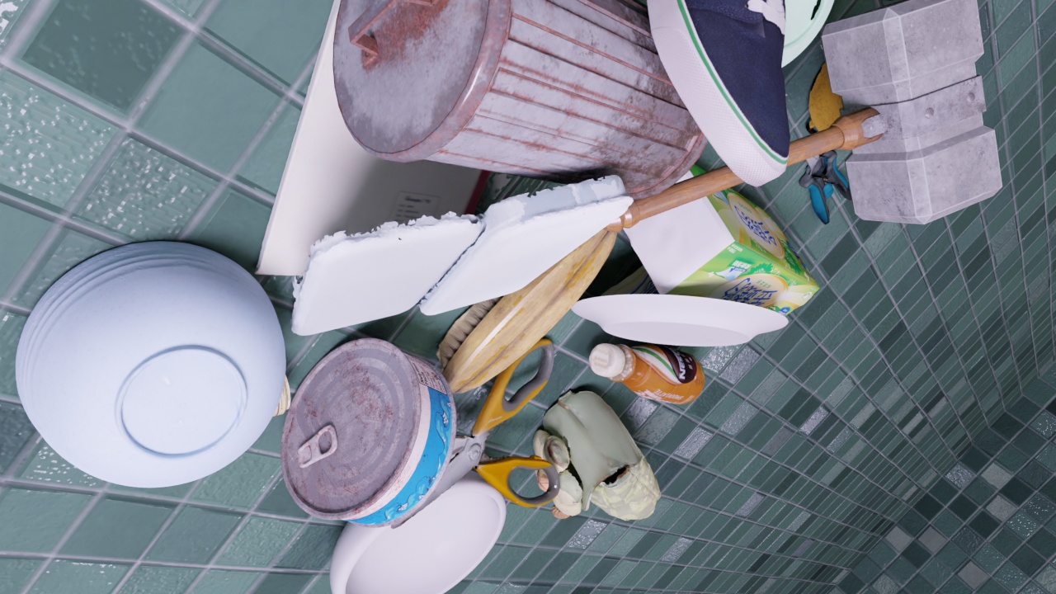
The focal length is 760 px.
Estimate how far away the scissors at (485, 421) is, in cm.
67.3
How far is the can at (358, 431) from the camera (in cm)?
55.1
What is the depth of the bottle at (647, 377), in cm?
79.8
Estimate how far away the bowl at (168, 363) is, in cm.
43.9
